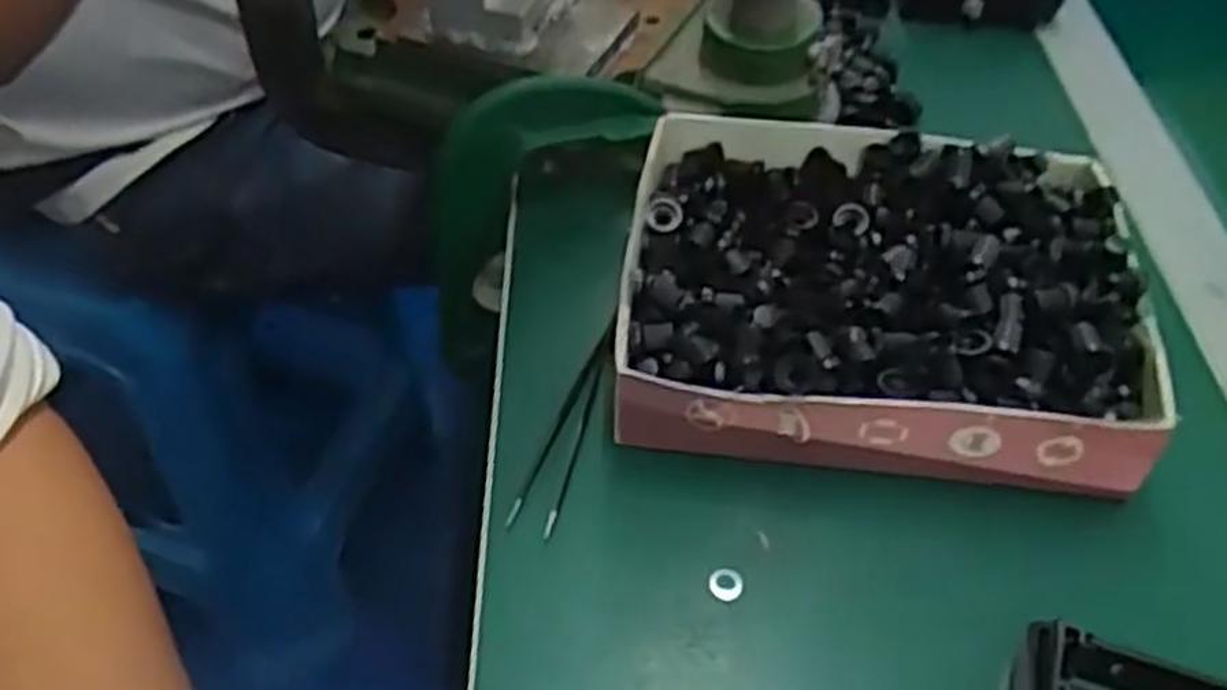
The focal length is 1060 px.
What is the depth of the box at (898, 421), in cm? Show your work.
Edges: (617, 305), (1169, 362)
Physical size ≈ 23.1 cm
Apparent size = √((1169 − 617)² + (362 − 305)²) = 555 px
Depth = focal length × physical size ÷ apparent size = 1060 × 23.1 ÷ 555 = 44.1 cm
